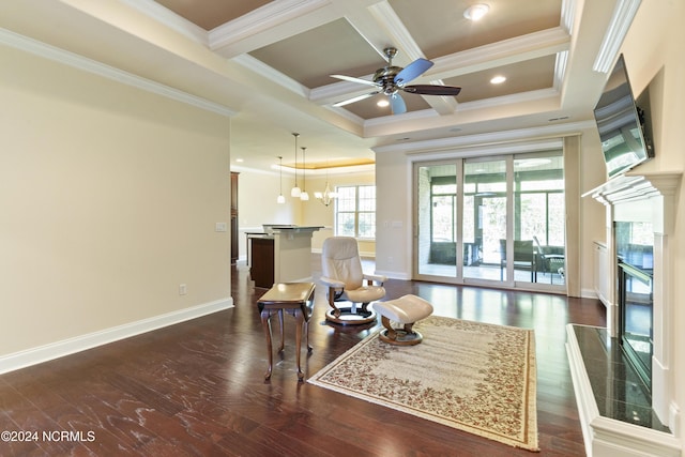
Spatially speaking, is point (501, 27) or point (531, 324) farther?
point (531, 324)

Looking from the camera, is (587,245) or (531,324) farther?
(587,245)

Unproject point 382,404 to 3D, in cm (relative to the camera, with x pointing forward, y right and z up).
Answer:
(222, 27, -118)

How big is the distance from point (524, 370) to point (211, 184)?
13.3 ft

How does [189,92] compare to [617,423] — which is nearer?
[617,423]

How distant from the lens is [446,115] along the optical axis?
213 inches

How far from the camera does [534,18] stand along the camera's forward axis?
303 cm

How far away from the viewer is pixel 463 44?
347 centimetres

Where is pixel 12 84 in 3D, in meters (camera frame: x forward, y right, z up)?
(2.73, -2.72, 1.19)

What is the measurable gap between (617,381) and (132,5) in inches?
182

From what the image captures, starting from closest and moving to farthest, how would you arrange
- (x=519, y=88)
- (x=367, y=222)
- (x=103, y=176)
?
(x=103, y=176)
(x=519, y=88)
(x=367, y=222)

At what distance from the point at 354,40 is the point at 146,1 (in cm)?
186

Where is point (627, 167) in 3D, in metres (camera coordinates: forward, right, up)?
(2.53, 2.17, 0.46)

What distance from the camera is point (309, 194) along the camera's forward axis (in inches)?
471

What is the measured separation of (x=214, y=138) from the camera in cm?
443

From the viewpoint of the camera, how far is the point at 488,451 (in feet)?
5.86

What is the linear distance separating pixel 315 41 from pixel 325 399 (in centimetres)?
330

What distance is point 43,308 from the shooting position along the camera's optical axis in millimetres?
2928

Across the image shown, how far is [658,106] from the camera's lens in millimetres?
2064

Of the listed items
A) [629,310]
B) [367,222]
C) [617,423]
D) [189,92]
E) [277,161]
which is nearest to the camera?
[617,423]

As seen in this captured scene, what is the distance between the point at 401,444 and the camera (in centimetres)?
184

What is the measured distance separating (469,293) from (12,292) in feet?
18.2

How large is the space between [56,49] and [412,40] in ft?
10.6
